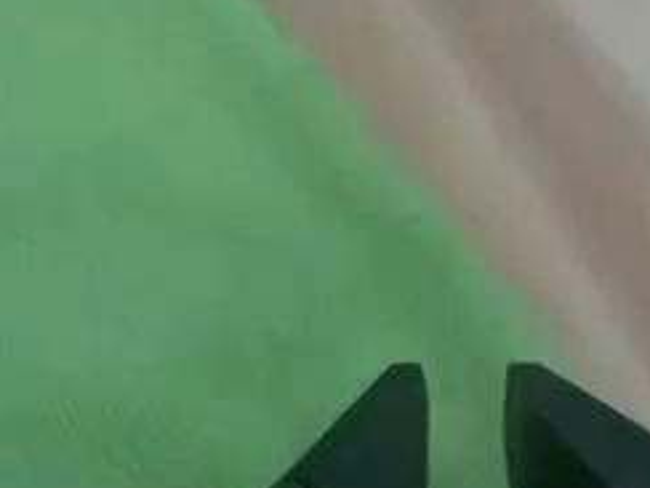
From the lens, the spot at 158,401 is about 13.9 cm away.
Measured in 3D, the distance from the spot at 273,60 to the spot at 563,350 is 8.8 cm.
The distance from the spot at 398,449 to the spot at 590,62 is 15.5 cm.
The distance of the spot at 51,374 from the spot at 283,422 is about 3.8 cm.
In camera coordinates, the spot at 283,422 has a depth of 13.8 cm.
